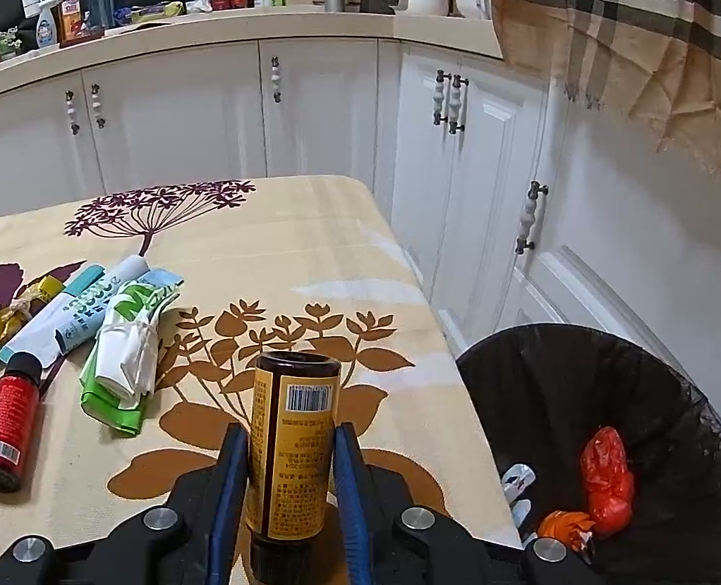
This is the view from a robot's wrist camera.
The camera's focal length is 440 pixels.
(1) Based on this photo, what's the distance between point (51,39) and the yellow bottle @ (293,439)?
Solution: 175.2 cm
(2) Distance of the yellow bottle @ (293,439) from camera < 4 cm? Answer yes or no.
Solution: no
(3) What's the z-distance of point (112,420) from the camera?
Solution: 15.2 cm
